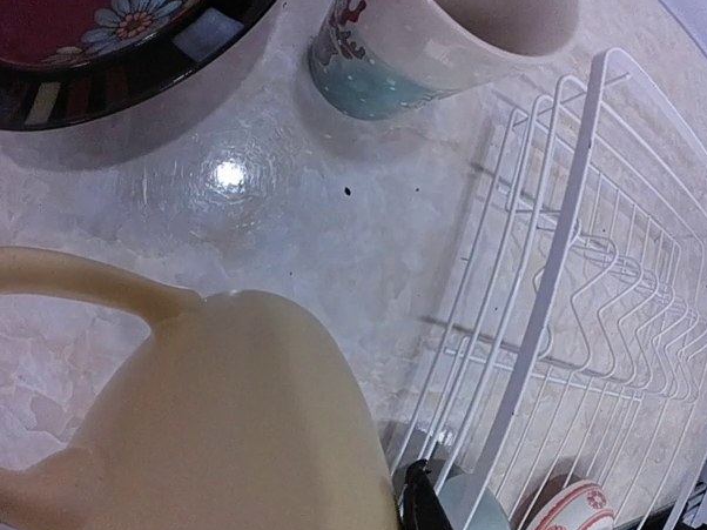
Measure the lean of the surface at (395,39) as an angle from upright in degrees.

5°

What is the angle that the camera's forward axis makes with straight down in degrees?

19°

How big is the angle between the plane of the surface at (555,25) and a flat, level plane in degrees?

76°

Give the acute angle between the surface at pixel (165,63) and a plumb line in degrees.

69°

